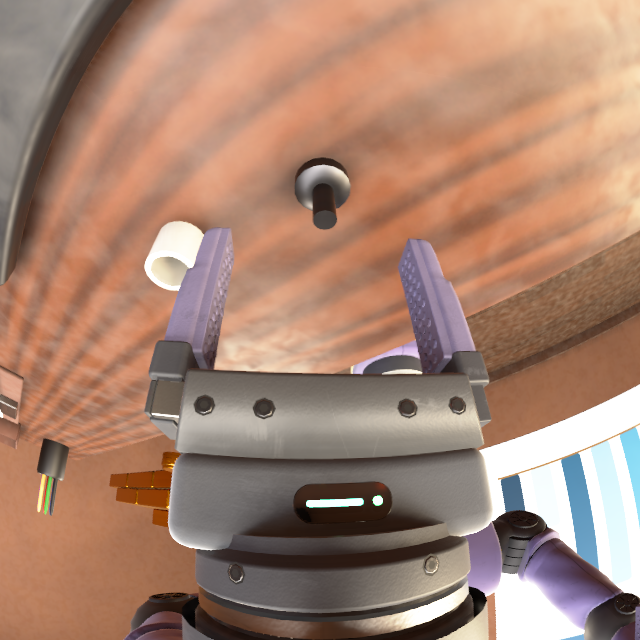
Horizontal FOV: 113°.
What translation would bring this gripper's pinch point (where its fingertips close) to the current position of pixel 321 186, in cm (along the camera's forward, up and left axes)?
(3.7, 4.2, -0.1)

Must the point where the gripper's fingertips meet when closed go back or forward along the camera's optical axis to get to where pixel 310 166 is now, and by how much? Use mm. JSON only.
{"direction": "forward", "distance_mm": 35}

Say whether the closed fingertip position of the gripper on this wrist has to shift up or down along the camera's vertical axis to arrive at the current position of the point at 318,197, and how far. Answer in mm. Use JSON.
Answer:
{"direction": "up", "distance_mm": 34}

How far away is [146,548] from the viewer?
7.319ft

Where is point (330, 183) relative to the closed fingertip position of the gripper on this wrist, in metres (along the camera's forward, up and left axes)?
(0.039, 0.045, -0.006)

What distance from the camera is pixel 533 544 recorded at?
12.40 inches

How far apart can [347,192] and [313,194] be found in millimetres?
22

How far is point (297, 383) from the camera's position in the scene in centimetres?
7.0

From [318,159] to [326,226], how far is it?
4.3 centimetres

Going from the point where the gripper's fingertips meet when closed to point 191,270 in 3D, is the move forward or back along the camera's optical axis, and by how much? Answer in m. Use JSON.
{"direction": "back", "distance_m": 0.026}

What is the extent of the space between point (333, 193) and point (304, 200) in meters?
0.02

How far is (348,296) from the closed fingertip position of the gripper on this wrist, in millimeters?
140

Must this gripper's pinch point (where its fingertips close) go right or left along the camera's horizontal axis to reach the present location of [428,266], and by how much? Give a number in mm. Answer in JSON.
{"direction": "right", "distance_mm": 40}

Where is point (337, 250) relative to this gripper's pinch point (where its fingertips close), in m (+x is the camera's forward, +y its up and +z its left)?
(0.097, 0.019, -0.012)

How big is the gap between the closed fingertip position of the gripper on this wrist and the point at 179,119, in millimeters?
109

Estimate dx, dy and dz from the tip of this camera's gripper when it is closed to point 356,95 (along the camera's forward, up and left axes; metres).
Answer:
(0.009, 0.084, -0.019)

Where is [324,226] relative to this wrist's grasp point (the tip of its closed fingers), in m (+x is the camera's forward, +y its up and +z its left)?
(0.031, 0.018, -0.002)

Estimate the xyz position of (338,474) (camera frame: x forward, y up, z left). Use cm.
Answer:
(5.8, -3.0, -0.4)

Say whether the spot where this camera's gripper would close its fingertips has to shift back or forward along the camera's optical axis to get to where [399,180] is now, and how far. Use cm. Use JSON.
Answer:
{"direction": "forward", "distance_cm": 5.1}

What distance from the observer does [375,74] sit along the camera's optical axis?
0.13 metres
